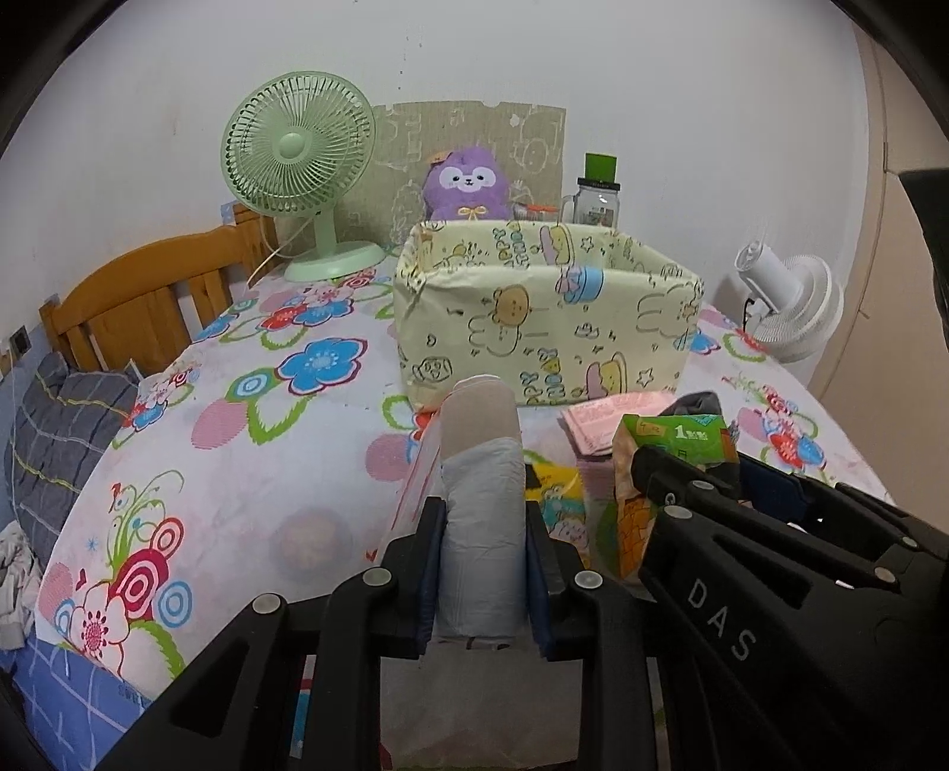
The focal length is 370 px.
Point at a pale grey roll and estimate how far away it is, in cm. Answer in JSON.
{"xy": [483, 546], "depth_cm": 9.5}
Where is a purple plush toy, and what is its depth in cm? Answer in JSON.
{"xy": [465, 187], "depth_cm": 49.3}
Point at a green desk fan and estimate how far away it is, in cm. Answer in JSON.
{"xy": [296, 161], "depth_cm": 33.4}
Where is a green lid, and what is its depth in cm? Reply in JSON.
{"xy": [601, 168], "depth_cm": 45.7}
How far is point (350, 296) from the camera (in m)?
0.421
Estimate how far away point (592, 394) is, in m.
0.241
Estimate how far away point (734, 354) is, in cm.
32.1
